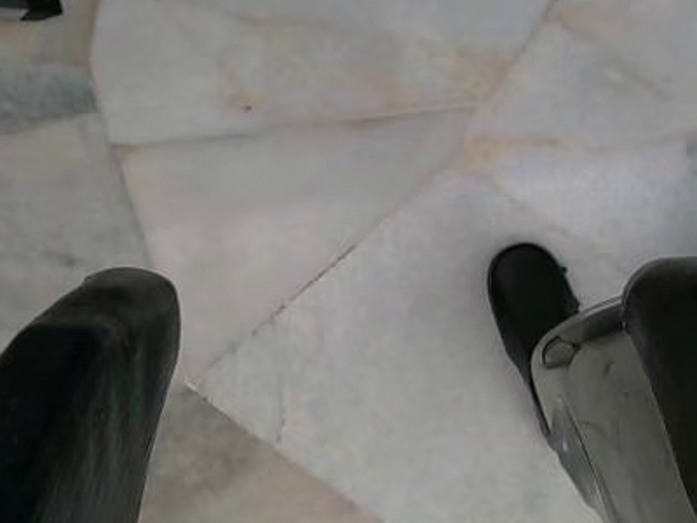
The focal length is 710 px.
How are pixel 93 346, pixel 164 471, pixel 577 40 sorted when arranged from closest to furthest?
pixel 93 346, pixel 577 40, pixel 164 471

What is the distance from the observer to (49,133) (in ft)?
2.273

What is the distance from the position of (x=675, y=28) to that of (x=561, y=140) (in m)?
0.132

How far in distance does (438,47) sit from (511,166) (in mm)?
123

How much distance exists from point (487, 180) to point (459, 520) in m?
0.311

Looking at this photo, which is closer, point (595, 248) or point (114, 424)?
point (114, 424)

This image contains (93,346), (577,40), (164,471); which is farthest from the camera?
(164,471)

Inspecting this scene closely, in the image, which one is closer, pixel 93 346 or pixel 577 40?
pixel 93 346

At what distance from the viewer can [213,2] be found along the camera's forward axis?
0.654 metres

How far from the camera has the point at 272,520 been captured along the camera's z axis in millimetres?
682

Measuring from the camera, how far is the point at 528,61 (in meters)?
0.614

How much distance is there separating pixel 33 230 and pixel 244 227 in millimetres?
218

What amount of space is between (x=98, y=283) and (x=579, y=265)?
58.1cm

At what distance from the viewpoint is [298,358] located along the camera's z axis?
0.666 m

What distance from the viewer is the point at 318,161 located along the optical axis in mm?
650

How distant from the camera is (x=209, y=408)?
684mm

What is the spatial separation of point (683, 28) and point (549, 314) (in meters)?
0.271

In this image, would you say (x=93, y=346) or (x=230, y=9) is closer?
(x=93, y=346)

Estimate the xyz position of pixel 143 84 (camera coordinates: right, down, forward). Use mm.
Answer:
(-195, -168, 672)

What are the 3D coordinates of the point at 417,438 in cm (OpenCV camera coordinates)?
(6.3, 16.2, 65.3)

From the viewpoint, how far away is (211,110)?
663 mm

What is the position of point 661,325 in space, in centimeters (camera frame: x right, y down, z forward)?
(4.1, 0.8, 9.2)

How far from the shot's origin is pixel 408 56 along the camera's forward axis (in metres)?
0.629
